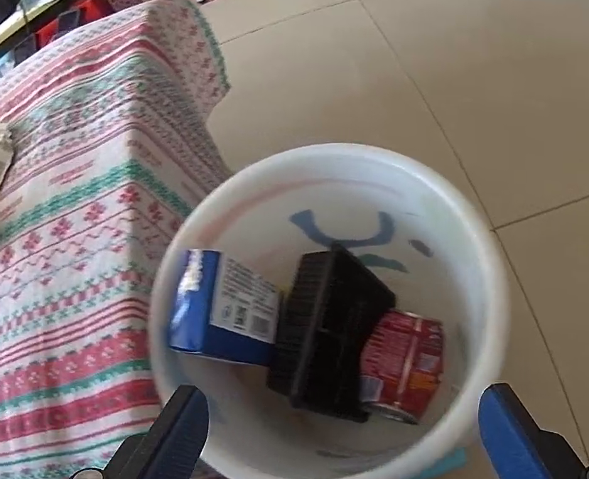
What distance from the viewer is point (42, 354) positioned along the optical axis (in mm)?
227

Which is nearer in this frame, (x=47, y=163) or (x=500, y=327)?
(x=500, y=327)

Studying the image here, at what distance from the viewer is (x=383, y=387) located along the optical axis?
1.011 ft

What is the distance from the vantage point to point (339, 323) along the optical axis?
0.30 metres

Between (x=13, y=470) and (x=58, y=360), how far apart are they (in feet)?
0.25

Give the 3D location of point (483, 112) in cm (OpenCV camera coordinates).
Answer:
(27.9, -19.7, 59.9)

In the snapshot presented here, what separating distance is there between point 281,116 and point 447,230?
0.52 meters

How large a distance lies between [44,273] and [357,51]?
25.51 inches

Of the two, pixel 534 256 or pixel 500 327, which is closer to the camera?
pixel 500 327

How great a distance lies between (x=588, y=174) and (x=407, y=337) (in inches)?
16.25

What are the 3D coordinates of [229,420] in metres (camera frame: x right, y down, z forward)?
(-0.039, 0.102, 0.233)

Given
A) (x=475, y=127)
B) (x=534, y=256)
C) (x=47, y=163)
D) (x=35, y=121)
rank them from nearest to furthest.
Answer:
(x=47, y=163) → (x=35, y=121) → (x=534, y=256) → (x=475, y=127)

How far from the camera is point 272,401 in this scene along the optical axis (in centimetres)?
29.8

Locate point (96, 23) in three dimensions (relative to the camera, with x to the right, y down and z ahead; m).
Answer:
(-0.221, -0.238, 0.403)

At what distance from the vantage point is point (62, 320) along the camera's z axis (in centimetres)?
23.7

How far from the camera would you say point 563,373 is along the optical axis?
41.2 cm

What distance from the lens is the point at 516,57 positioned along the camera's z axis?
63.6 cm

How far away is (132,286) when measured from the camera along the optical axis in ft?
0.77

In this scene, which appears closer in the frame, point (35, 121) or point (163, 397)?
point (163, 397)

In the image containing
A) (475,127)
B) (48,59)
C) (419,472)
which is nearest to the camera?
(419,472)

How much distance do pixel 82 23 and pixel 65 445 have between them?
1.05 m

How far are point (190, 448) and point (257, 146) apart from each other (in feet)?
2.02

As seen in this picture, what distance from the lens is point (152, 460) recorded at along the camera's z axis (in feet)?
0.26
